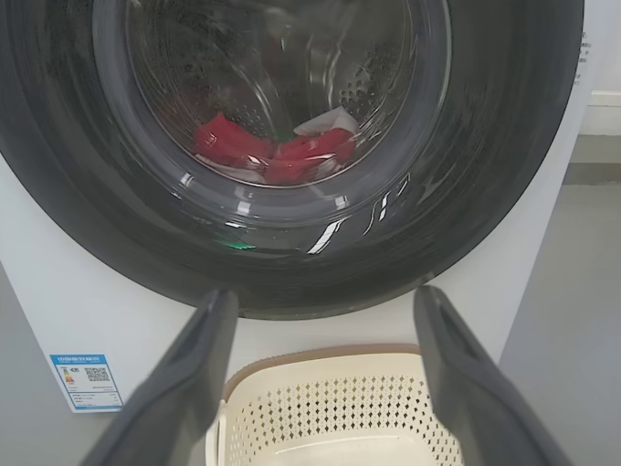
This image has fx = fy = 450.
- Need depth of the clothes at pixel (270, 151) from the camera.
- 0.527 meters
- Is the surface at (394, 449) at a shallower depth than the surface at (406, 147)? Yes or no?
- no
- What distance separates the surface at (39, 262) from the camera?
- 0.488 meters
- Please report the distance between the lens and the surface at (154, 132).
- 0.453 meters
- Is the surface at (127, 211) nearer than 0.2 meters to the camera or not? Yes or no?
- no
